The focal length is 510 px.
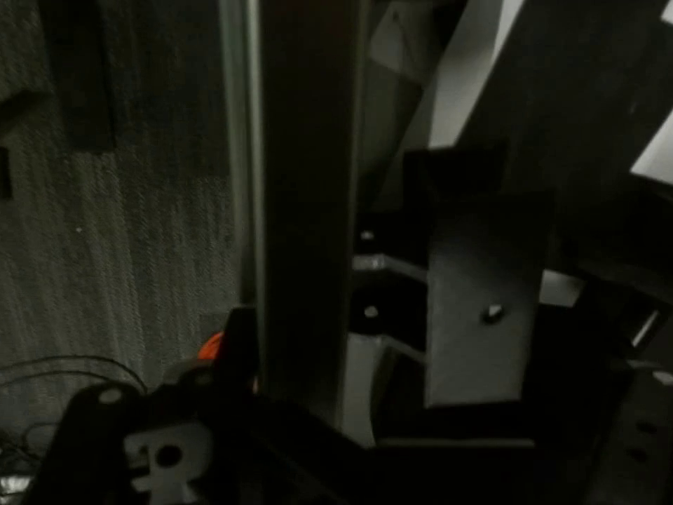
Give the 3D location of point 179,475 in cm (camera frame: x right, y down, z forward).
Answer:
(-3.5, 5.0, 11.3)

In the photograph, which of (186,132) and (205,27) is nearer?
(205,27)

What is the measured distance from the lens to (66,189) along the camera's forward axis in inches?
33.54

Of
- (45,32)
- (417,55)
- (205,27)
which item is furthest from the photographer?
(205,27)

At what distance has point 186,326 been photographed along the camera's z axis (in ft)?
3.407

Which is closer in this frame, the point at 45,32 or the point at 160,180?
the point at 45,32

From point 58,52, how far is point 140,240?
1.123 feet

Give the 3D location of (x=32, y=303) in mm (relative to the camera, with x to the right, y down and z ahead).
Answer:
(-583, 98, 949)

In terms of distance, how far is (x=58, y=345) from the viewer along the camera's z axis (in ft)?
3.301

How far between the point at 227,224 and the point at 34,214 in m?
0.333

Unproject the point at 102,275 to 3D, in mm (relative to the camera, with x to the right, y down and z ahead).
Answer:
(-445, 45, 947)

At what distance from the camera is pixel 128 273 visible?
0.954 m

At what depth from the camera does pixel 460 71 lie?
149mm

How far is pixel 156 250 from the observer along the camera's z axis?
0.941m

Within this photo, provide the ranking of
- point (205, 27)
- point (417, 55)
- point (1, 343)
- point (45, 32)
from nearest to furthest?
1. point (417, 55)
2. point (45, 32)
3. point (205, 27)
4. point (1, 343)

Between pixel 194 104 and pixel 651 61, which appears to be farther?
pixel 194 104

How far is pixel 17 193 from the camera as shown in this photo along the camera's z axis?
0.841 meters

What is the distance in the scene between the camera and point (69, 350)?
1.017 meters

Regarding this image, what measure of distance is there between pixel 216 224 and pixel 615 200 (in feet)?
2.687

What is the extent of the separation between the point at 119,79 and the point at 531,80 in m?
0.771

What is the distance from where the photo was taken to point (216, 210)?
3.026ft

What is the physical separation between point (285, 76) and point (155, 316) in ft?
3.299

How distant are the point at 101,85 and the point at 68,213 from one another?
25.6 centimetres
